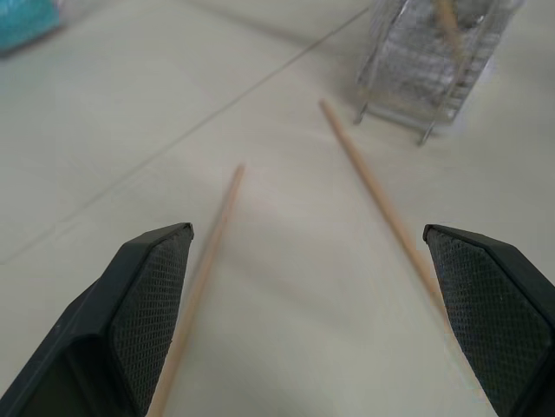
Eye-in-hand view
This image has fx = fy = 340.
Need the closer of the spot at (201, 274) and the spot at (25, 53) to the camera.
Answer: spot at (201, 274)
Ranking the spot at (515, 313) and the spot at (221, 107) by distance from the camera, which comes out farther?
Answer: spot at (221, 107)
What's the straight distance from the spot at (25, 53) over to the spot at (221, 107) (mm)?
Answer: 208
